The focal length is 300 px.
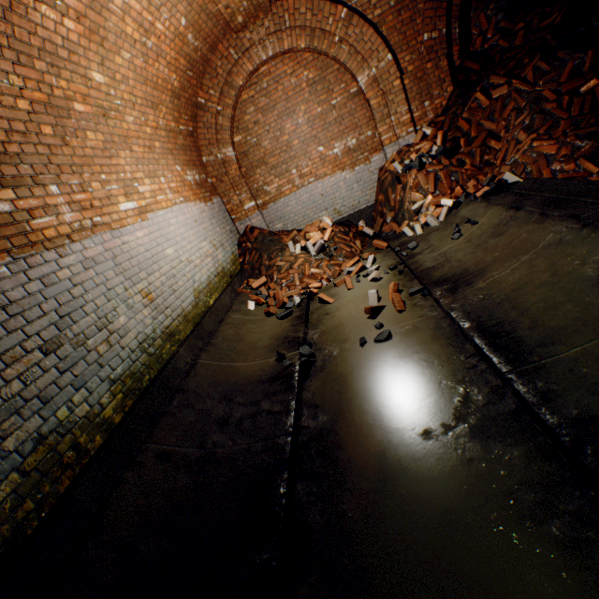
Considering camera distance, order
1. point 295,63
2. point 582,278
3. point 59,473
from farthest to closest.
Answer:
1. point 295,63
2. point 582,278
3. point 59,473

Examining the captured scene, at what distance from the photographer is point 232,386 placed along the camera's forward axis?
3381 mm

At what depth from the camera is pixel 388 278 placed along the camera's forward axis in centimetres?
463

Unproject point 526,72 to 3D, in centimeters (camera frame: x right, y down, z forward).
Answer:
(366, -366, 483)

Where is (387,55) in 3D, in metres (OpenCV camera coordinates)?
(1.72, -4.73, 5.81)

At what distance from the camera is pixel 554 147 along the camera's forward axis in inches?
163

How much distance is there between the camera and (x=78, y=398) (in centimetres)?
246

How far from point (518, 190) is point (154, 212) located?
5153mm

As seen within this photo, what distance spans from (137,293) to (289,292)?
2611mm

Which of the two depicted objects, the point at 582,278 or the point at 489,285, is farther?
the point at 489,285

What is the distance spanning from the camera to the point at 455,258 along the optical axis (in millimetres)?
3867

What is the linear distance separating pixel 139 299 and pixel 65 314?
93 centimetres

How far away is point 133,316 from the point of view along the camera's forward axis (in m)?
3.32

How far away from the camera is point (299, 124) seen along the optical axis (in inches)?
268

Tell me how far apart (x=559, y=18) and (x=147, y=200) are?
24.2 feet

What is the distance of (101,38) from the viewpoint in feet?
11.5

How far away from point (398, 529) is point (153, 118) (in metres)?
6.02

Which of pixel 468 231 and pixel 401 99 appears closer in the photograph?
pixel 468 231

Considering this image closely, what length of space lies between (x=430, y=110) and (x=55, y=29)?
246 inches

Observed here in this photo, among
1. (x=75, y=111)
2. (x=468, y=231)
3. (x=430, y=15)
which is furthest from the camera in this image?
(x=430, y=15)

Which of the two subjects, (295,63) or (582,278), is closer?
(582,278)

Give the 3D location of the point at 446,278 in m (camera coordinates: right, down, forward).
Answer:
(1.76, -0.25, 3.58)

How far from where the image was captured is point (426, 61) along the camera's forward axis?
5.81 m
